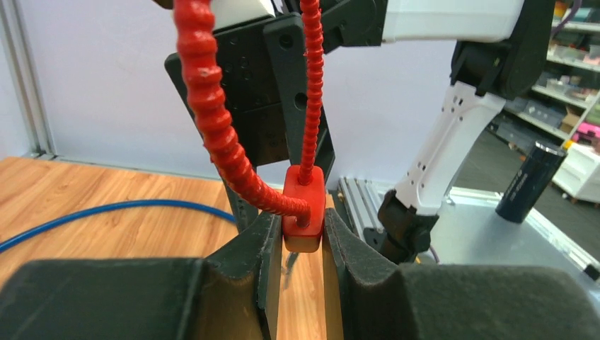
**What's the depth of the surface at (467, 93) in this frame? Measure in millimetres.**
approx. 398 mm

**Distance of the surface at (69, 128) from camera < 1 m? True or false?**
true

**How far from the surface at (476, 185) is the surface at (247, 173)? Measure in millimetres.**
approx. 3310 mm

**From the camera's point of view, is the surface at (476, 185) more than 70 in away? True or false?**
true

